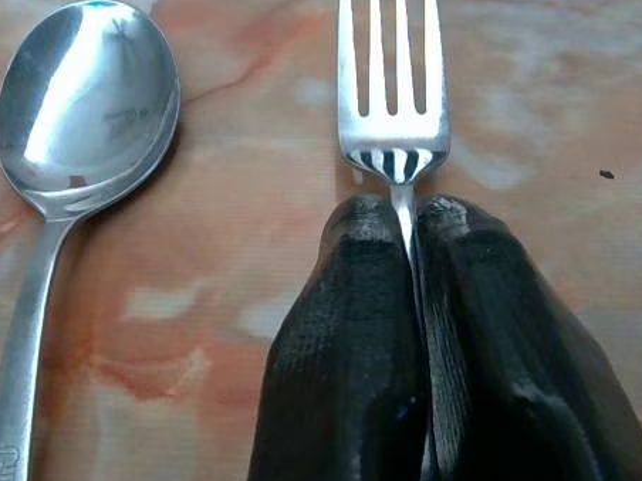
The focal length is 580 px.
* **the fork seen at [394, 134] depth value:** 136 mm.
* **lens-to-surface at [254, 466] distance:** 71 mm.
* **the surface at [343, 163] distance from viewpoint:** 131 mm.
